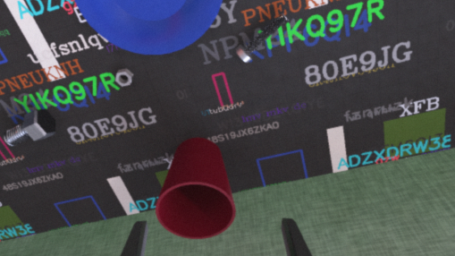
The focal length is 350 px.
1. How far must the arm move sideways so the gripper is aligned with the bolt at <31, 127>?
Left by 19.2 cm.
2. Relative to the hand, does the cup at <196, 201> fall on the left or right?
Left.
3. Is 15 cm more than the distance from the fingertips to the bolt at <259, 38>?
No.
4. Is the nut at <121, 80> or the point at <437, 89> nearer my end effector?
The nut at <121, 80>.
